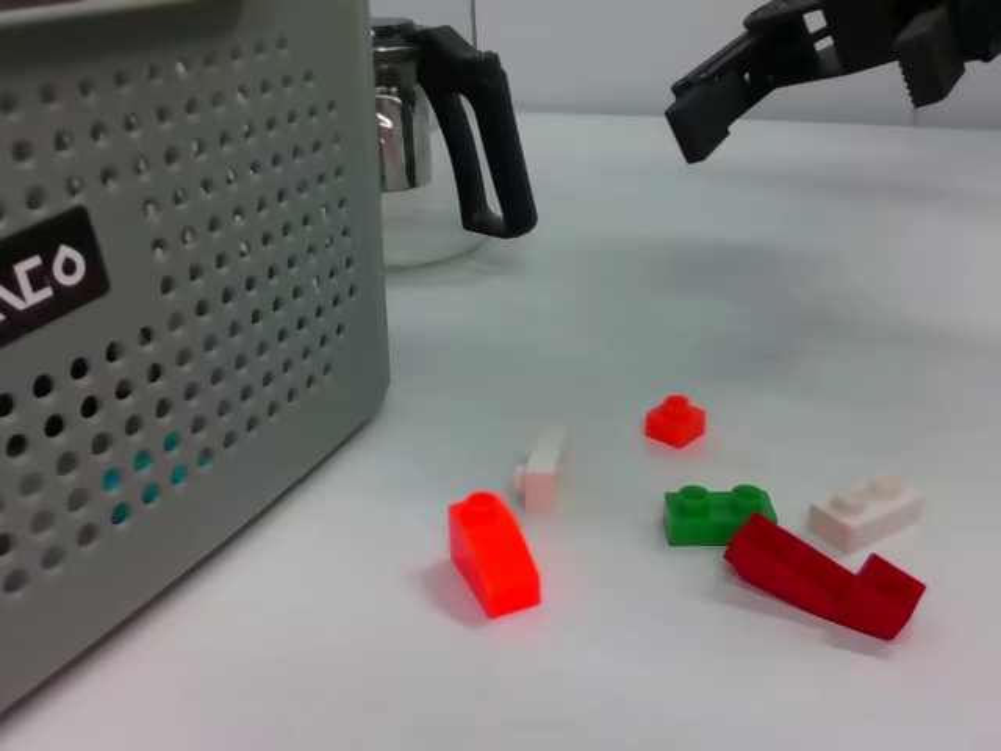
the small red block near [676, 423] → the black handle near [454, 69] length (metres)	0.227
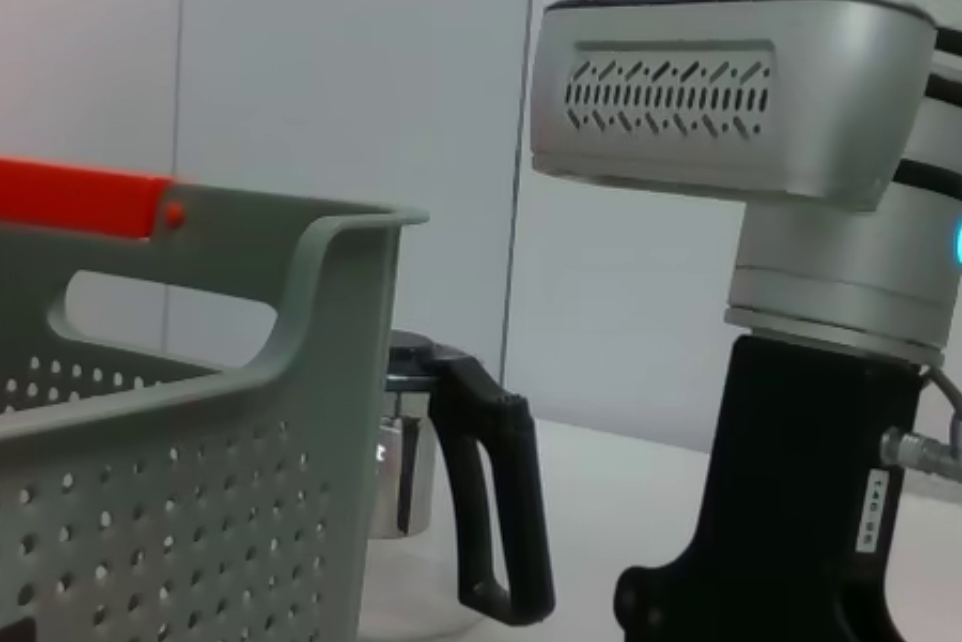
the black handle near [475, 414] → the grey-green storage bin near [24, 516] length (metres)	0.286
